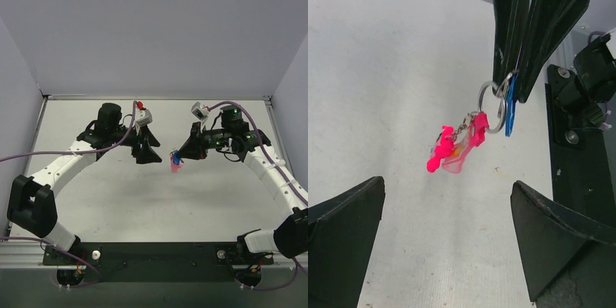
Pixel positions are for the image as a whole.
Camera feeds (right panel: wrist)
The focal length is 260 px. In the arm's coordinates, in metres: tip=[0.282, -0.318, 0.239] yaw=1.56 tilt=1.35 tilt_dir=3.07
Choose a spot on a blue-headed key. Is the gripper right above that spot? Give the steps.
Blue-headed key: at (510, 116)
Where the gripper would land: (406, 237)
Error right in the image ~ 0.038 m
Error up in the image ~ 0.046 m
Image right, in the arm's axes = (cos(yaw), sin(yaw)) = (cos(1.56), sin(1.56)) = (0.011, 1.000)
Image up, in the arm's axes = (-sin(yaw), cos(yaw)) = (-1.000, 0.011)
Move = error right * image right + error up * image up = 0.038 * (0.011, 1.000) + 0.046 * (-1.000, 0.011) = (-0.046, 0.039) m
Target = tip + move = (0.282, -0.318) + (-0.046, 0.039) = (0.236, -0.279) m
Length of the move = sqrt((-0.046)**2 + 0.039**2) = 0.060 m
Lined up (within 0.02 m)? 0.060 >= 0.02, so no
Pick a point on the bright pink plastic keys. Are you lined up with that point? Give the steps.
Bright pink plastic keys: at (455, 147)
Where the gripper would land: (406, 237)
Error right in the image ~ 0.021 m
Error up in the image ~ 0.058 m
Image right, in the arm's axes = (cos(yaw), sin(yaw)) = (cos(1.56), sin(1.56)) = (0.011, 1.000)
Image up, in the arm's axes = (-sin(yaw), cos(yaw)) = (-1.000, 0.011)
Move = error right * image right + error up * image up = 0.021 * (0.011, 1.000) + 0.058 * (-1.000, 0.011) = (-0.058, 0.022) m
Target = tip + move = (0.282, -0.318) + (-0.058, 0.022) = (0.224, -0.296) m
Length of the move = sqrt((-0.058)**2 + 0.022**2) = 0.062 m
Lined up (within 0.02 m)? 0.062 >= 0.02, so no
